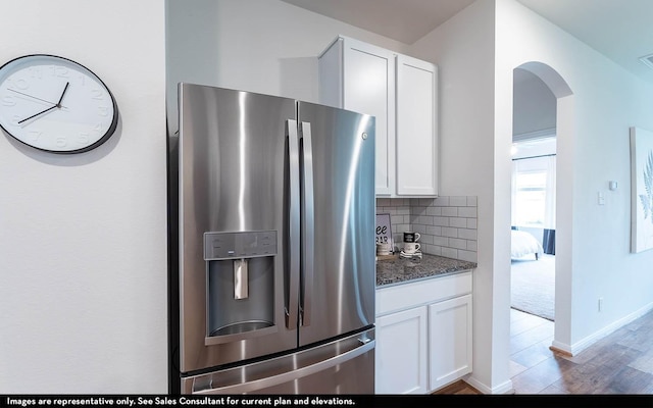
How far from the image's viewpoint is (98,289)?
2.95 ft

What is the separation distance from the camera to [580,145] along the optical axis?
7.54ft

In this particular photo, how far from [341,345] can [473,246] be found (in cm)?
120

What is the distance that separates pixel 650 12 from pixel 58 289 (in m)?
3.72

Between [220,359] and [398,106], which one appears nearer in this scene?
[220,359]

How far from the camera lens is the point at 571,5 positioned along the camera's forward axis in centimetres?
185

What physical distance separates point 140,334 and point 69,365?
0.20m

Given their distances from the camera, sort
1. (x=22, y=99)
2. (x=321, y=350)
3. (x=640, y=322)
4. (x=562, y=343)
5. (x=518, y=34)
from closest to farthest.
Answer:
(x=22, y=99) → (x=321, y=350) → (x=518, y=34) → (x=562, y=343) → (x=640, y=322)

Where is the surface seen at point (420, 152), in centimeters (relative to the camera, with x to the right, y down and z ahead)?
(72, -39, 202)

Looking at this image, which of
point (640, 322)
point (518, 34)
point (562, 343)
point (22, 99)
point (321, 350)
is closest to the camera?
point (22, 99)

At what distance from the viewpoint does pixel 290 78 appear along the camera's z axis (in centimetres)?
191

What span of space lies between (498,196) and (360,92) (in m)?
1.13

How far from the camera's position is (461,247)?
192 centimetres

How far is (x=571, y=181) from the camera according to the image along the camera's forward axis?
2256mm

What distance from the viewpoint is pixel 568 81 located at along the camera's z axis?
86.1 inches

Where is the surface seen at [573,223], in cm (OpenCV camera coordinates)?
(210, 17, 226)

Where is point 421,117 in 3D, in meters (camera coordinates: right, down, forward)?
(0.72, -0.65, 2.02)

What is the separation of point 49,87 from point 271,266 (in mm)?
915

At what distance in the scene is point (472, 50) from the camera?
185 centimetres

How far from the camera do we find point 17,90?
0.80 metres

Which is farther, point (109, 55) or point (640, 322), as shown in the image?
point (640, 322)

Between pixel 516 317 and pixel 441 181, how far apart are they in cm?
214

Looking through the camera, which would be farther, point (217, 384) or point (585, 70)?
point (585, 70)
